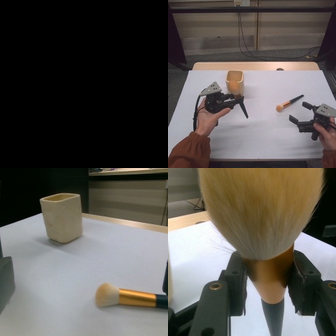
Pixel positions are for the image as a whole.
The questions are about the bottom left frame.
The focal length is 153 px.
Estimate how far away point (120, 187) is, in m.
1.46
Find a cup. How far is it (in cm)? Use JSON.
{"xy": [62, 216], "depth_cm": 34.9}
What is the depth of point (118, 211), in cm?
158.3
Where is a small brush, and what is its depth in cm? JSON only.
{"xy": [132, 296], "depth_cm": 20.0}
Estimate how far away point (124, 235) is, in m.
0.39
